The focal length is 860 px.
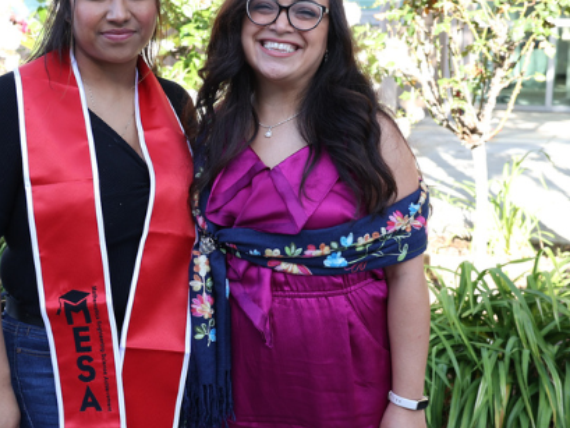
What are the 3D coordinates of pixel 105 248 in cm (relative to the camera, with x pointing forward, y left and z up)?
(183, 39, -8)

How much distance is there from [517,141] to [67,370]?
315 inches

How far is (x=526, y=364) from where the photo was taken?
307cm

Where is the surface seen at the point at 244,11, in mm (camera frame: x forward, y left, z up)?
(2002, 95, 470)

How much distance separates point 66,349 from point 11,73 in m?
0.61

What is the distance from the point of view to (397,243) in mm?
1940

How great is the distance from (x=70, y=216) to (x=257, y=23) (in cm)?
61

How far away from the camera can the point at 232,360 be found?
200 centimetres

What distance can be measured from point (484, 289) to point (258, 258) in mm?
1879

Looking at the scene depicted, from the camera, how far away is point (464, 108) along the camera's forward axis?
488 centimetres

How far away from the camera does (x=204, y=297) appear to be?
197 centimetres

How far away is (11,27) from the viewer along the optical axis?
190 inches

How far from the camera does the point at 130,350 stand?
189 cm

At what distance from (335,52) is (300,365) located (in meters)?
0.74

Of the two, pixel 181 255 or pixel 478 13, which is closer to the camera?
pixel 181 255

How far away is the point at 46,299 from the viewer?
1800mm

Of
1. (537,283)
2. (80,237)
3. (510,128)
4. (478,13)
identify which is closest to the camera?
(80,237)

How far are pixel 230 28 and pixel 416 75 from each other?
2.96 metres

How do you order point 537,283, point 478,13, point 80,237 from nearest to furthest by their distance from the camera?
point 80,237 < point 537,283 < point 478,13

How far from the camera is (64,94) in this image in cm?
184

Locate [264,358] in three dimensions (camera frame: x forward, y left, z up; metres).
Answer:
(1.96, 0.05, -0.33)

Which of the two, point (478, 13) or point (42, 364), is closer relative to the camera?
point (42, 364)

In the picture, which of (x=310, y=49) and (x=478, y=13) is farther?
(x=478, y=13)
